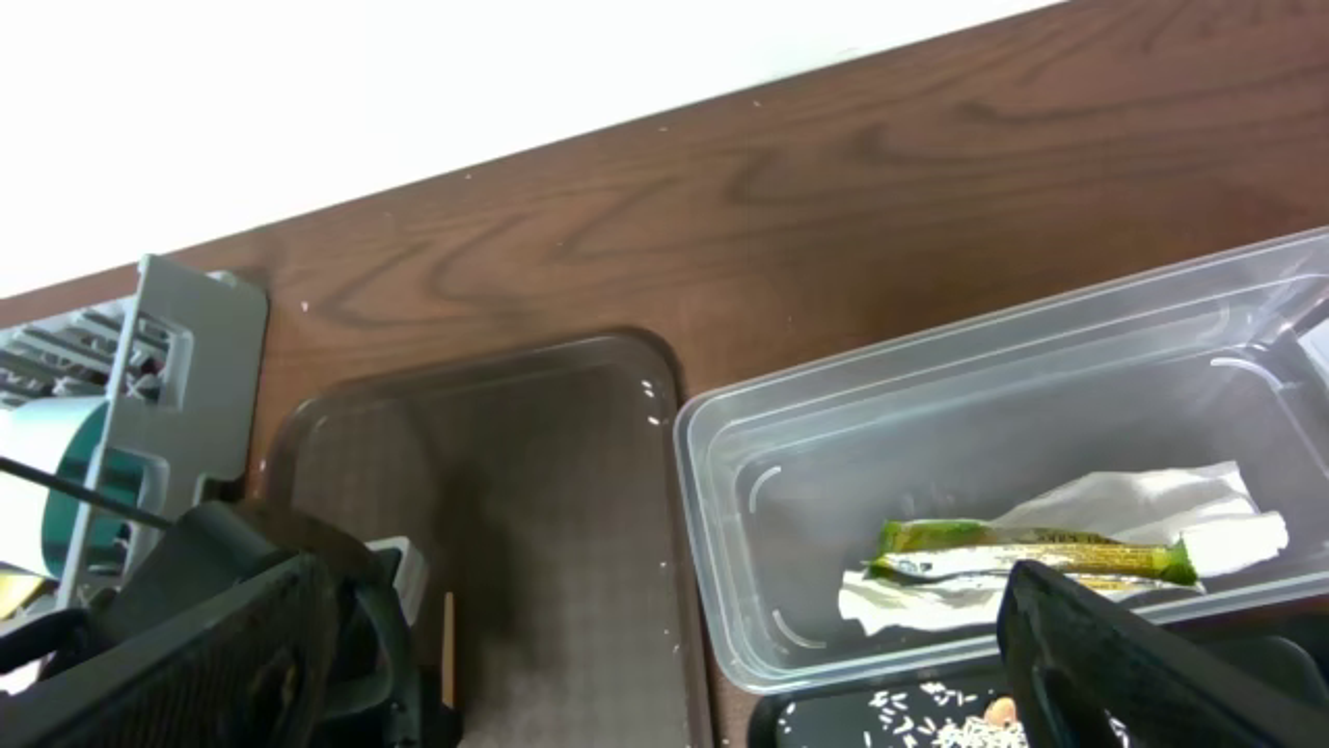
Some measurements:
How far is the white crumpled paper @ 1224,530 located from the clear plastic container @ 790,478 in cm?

19.9 cm

